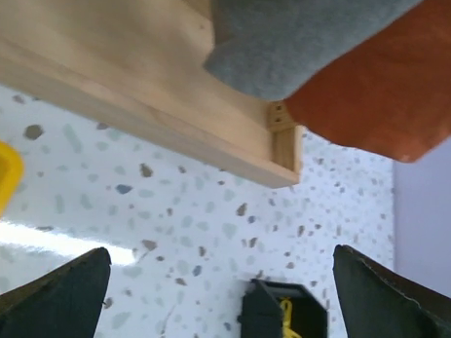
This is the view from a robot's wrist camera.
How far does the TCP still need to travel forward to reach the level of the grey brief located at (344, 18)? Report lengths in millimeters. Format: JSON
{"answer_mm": 199}
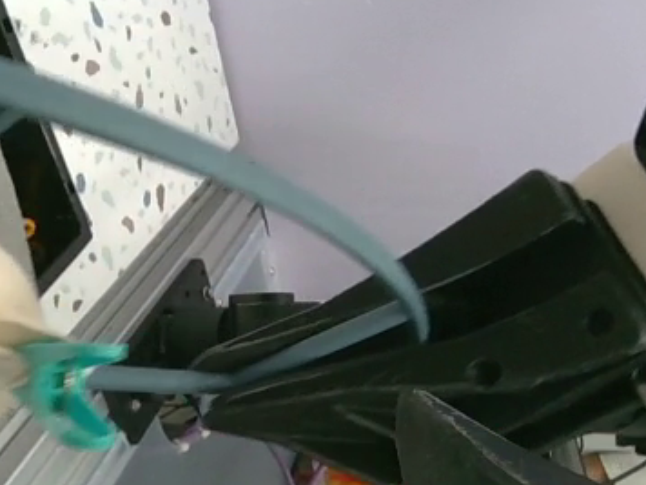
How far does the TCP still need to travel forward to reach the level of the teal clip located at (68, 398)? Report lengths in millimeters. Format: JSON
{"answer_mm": 11}
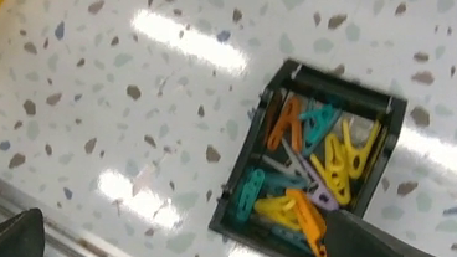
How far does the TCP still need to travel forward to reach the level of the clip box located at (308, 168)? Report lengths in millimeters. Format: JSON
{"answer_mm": 224}
